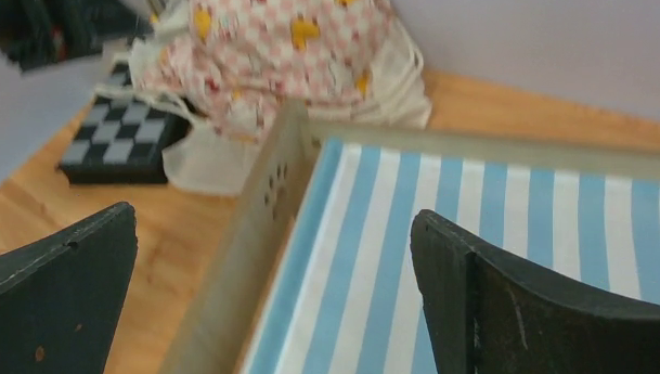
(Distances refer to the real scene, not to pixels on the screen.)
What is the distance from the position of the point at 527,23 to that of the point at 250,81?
34.3 centimetres

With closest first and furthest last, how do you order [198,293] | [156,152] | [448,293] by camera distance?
[448,293] < [198,293] < [156,152]

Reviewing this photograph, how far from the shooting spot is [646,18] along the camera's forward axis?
0.487 metres

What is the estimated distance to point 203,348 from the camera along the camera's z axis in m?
0.344

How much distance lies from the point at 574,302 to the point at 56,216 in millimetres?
678

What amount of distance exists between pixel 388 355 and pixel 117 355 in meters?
0.298

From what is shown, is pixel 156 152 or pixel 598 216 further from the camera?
pixel 156 152

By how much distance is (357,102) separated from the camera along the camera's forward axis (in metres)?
0.608

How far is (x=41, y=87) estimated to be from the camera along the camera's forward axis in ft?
2.371

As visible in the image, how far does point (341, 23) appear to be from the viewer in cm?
55.1

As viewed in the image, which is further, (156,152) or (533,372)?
(156,152)

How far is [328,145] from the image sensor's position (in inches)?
18.75

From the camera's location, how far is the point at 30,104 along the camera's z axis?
28.28 inches

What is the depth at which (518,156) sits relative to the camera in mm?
437

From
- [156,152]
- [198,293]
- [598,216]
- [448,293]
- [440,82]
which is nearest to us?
[448,293]

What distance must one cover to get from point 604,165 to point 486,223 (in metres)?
0.113

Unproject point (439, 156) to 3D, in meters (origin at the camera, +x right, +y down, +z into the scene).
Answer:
(0.105, -0.030, 0.460)

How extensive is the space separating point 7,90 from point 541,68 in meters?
0.772

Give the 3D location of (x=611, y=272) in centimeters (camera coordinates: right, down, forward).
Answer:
(22.1, 6.7, 38.8)

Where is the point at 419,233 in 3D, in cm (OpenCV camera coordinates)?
(2.5, 1.3, 13.6)

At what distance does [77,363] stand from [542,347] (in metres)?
0.096

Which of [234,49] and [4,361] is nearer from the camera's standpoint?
[4,361]

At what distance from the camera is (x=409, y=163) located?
1.525 ft
